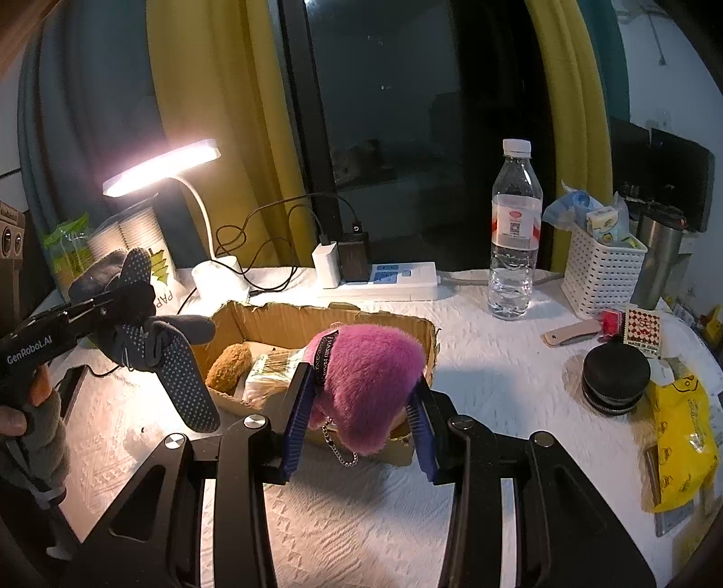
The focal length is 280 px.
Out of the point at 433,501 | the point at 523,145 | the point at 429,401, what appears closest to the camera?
the point at 429,401

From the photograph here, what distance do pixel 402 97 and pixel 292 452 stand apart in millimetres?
835

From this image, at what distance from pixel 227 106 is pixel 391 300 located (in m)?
0.51

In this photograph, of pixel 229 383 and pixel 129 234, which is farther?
pixel 129 234

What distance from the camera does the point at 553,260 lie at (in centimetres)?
76.7

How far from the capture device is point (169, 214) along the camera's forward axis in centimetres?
55.7

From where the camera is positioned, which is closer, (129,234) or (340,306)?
(340,306)

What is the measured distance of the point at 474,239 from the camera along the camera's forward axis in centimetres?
85.0

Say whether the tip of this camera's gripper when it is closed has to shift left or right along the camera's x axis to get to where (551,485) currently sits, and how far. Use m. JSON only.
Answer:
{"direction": "right", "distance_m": 0.048}

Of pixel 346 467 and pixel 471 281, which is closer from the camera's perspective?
pixel 346 467

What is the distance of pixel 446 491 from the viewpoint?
6.96 inches

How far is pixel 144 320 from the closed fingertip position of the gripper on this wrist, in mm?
147

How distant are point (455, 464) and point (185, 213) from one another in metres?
0.70

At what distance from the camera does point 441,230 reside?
844 mm

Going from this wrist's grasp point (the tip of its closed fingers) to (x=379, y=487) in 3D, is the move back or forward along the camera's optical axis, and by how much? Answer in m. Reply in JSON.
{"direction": "forward", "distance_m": 0.062}

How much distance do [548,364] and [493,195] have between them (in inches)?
8.00

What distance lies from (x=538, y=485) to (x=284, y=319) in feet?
1.00

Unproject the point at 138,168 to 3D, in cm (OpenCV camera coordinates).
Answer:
(-24.2, -14.0, 21.2)

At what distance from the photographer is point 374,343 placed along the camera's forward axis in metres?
0.11

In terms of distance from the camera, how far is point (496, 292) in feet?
1.06

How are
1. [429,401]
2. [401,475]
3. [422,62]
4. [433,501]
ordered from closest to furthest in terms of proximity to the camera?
[429,401] < [433,501] < [401,475] < [422,62]

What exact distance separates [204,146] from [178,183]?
39.0 centimetres

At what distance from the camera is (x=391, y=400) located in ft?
0.32

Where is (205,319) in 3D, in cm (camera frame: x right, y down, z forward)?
(-11.4, 1.7, 18.6)

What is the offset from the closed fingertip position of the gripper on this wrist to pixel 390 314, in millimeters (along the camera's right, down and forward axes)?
(31, -18, 143)

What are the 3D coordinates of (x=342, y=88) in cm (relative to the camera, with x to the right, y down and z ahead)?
(-4.2, -56.5, 60.6)

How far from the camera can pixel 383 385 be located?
98 millimetres
